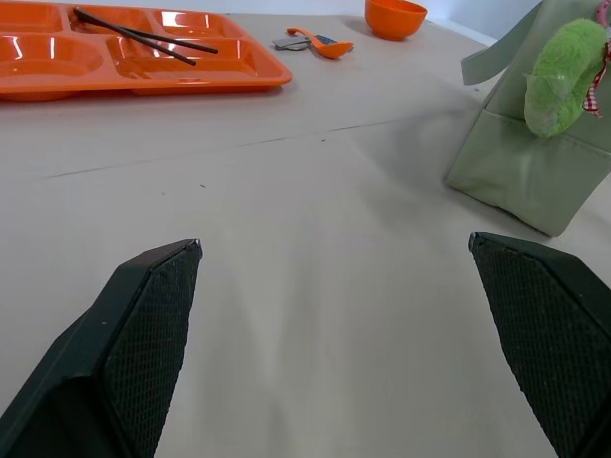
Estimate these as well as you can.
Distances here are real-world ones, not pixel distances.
### Please estimate how far the spot at pixel (299, 182) lies from the spot at pixel (217, 166).
approx. 61 mm

### please estimate depth for the spot at pixel (217, 166)
approx. 289 mm

### Quick one: depth of the spot at pixel (314, 432)?
approx. 159 mm

### The spot at pixel (299, 182) is how far from the camera?
approx. 292 mm

### What's the distance from my viewpoint to the spot at pixel (280, 269)?
approx. 223 mm

### From the camera, how far is the spot at pixel (361, 21)?
approx. 731 mm

### The spot at pixel (280, 269) to the spot at pixel (176, 154), how far?
approx. 132 mm

### Depth estimate for the spot at pixel (89, 236), please.
approx. 218 mm

